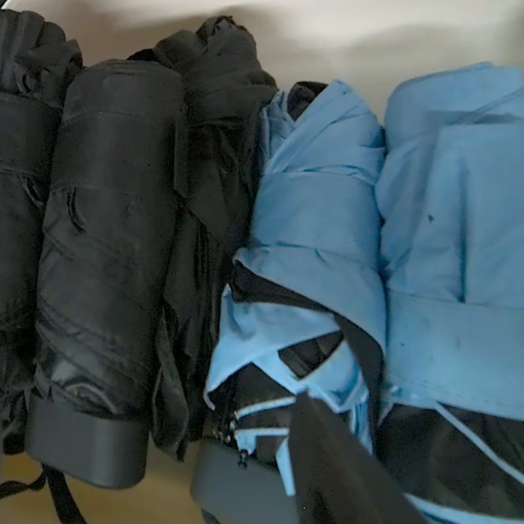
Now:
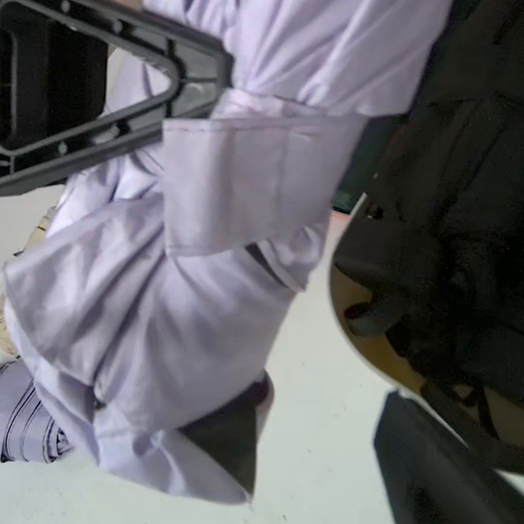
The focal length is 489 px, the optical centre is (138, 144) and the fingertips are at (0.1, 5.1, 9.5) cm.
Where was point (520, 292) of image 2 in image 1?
[42, 360]
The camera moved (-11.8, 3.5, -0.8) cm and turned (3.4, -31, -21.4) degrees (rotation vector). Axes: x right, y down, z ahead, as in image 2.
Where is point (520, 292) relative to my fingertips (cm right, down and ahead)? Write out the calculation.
In image 1: (42, 360)
Lens distortion: small
Corrected for the turn = (42, 360) rotated by (-3.4, 31, 21.4) degrees = (226, 394)
Shift in x = 226 − 520 = -294 px
Pixels from centre = 226 − 138 = 88 px
Depth = (focal length × move right − pixels from centre × move ahead) ÷ shift = (489 × (-11.8) − 88 × (-0.8)) ÷ (-294) = (-5770.2 − (-70.4)) ÷ (-294) = -5699.8 ÷ (-294) = 19.4 cm
Right of the camera ≈ 15.2 cm
Down from the camera ≈ 5.5 cm
From the fingertips = (right, down, depth) − fingertips = (15.2, 5.5, 19.4) − (0.1, 5.1, 9.5) = (15.1, 0.4, 9.9) cm
If I closed now, would that point be between the fingertips? no
